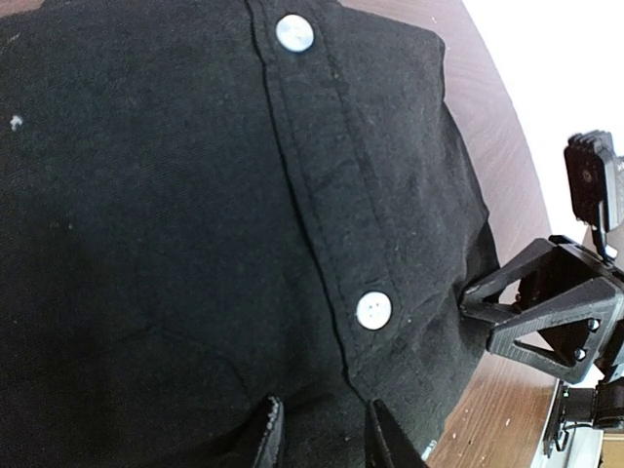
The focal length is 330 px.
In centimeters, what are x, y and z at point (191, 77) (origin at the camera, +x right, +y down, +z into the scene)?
(-3.6, -4.7, 8.0)

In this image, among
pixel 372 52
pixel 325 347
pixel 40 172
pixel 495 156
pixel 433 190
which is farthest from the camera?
pixel 495 156

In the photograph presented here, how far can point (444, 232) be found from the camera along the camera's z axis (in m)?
0.167

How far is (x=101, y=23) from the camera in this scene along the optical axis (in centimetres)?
6.2

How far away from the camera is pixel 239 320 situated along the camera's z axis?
0.088 meters

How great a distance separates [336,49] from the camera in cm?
11.3

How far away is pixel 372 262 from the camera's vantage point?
0.395 feet

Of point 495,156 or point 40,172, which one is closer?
point 40,172

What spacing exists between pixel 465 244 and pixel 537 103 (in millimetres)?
428

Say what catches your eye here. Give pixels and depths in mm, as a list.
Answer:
- black shirt [176, 244]: 79 mm

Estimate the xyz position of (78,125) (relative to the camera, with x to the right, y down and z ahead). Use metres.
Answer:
(-0.060, -0.030, 0.063)

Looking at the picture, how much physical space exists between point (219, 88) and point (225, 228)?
41 mm

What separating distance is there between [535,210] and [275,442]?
46.1 cm

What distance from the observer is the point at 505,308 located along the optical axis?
0.636 feet

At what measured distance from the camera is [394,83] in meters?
0.140

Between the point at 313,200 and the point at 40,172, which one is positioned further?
the point at 313,200

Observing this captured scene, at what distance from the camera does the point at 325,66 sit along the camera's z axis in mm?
108

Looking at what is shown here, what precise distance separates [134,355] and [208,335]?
2.1 centimetres
